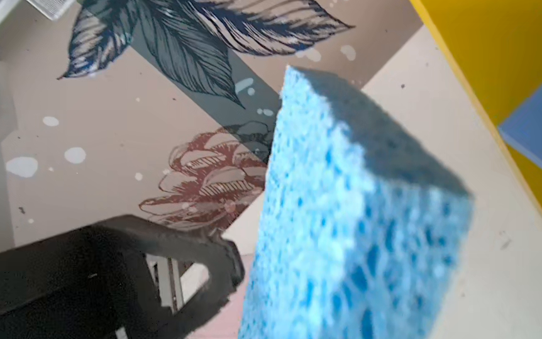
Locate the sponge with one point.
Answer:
(351, 265)

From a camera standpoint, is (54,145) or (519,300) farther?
(54,145)

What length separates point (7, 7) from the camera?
17.18 inches

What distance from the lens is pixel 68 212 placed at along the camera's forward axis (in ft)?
2.009

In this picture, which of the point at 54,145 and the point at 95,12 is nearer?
the point at 95,12

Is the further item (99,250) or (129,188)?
(129,188)

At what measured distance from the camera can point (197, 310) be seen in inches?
6.97

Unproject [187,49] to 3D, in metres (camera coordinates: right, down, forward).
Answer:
(-0.104, -0.145, 0.542)

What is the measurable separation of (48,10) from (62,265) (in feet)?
0.907

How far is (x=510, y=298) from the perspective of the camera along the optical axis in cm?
31.4

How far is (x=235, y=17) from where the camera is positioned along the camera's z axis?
1.762ft

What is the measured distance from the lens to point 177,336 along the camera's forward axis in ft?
0.610

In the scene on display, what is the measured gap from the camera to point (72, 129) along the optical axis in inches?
21.87

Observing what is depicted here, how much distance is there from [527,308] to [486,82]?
183 millimetres

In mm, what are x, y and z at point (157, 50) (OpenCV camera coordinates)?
(-139, -141, 534)

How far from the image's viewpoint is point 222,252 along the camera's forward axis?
6.55 inches

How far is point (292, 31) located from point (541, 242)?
38.4 centimetres

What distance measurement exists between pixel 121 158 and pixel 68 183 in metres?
0.074
